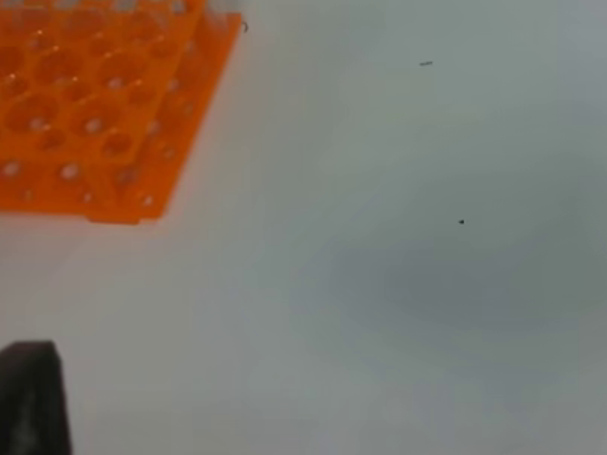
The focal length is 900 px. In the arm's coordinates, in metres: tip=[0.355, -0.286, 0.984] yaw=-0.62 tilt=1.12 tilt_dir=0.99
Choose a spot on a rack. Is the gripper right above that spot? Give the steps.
Rack: at (39, 94)
Where the gripper would land: below the picture
Error right in the picture ≈ -0.205 m
Error up in the picture ≈ 0.303 m
Picture right, in the arm's axes = (cos(yaw), sin(yaw)) = (cos(-0.62), sin(-0.62)) = (0.814, -0.581)
Picture up, in the arm's axes = (-sin(yaw), cos(yaw)) = (0.581, 0.814)
Move = error right × picture right + error up × picture up = -0.205 × (0.814, -0.581) + 0.303 × (0.581, 0.814) = (0.009, 0.366) m
Target = tip + move = (0.355, -0.286) + (0.009, 0.366) = (0.364, 0.080) m
Distance to move = √(0.009² + 0.366²) = 0.366 m
Lined up (within 0.02 m)? 0.366 ≥ 0.02, so no
